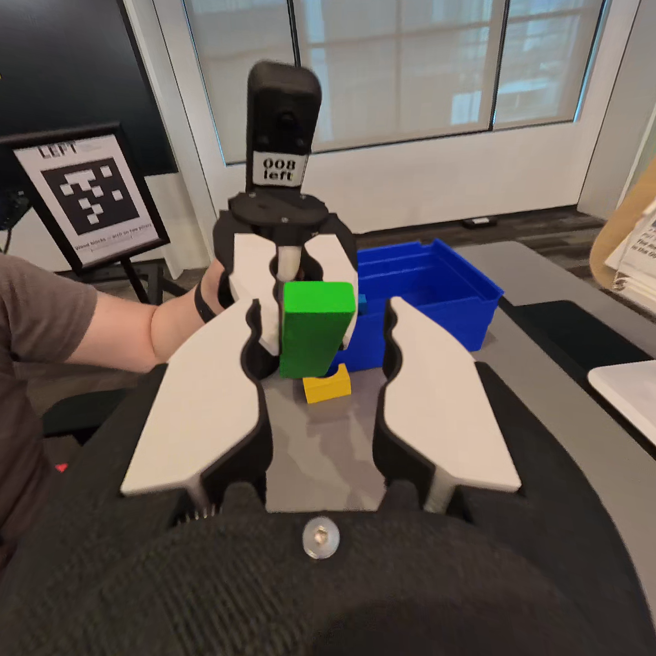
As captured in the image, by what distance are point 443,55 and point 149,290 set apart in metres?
2.712

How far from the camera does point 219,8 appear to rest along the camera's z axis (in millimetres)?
2097

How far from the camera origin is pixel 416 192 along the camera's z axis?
281.9 centimetres

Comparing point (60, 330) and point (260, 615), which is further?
point (60, 330)

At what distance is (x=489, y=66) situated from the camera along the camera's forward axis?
7.859 ft

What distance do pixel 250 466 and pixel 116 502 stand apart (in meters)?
0.025

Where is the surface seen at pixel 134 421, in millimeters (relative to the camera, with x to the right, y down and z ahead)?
(-45, 21, 75)

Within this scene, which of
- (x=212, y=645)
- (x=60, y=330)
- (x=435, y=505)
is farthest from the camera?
(x=60, y=330)

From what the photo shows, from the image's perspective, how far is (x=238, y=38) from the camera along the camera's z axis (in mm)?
2195

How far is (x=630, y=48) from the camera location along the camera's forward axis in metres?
2.281

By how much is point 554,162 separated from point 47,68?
347.3 cm

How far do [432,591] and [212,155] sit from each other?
3035 millimetres

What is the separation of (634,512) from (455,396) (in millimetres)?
338

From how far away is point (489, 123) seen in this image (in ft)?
8.565

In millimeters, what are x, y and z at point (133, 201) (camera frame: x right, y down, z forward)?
(-511, -339, 817)

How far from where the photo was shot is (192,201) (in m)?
2.394

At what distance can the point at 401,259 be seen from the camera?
0.581 meters

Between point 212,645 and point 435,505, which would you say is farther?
point 435,505

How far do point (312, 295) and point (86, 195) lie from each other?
898 mm

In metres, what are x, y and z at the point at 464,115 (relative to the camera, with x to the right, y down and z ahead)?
(1.143, -1.784, 2.569)

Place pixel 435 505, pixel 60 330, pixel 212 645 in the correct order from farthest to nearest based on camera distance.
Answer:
1. pixel 60 330
2. pixel 435 505
3. pixel 212 645

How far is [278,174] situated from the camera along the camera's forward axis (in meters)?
0.236
